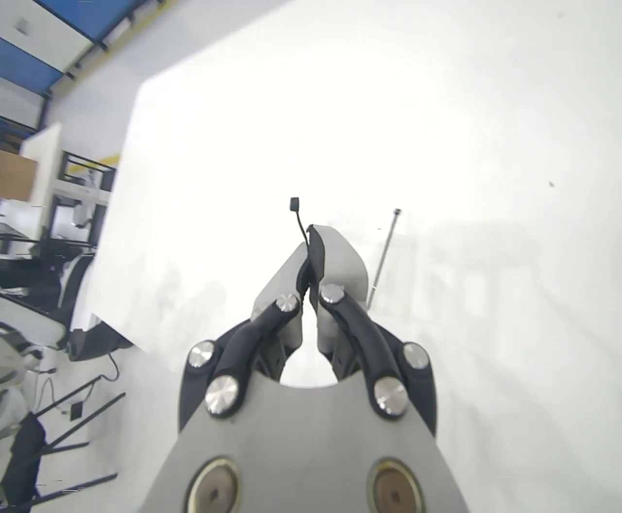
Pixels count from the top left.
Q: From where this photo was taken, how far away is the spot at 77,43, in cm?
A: 213.2 cm
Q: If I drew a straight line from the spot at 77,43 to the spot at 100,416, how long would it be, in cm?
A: 357.7 cm
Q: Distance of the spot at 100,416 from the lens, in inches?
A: 72.6 in
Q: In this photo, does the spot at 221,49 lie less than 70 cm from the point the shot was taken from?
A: yes
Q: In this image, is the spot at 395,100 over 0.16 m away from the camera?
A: yes
